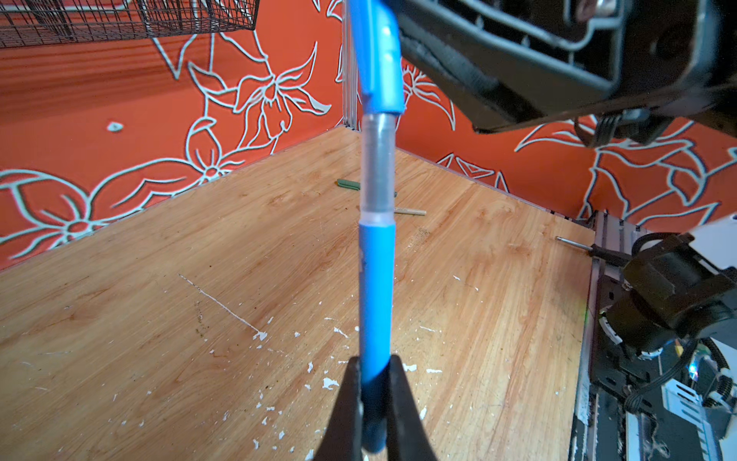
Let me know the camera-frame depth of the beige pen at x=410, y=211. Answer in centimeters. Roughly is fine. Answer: About 53 centimeters.
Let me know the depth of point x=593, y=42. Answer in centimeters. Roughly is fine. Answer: About 8 centimeters.
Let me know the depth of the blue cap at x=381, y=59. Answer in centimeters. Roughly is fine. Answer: About 7 centimeters.
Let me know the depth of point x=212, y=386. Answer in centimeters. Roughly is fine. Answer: About 29 centimeters.
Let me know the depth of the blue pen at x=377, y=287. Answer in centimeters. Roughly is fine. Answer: About 8 centimeters.
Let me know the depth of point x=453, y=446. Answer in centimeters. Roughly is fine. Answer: About 27 centimeters.
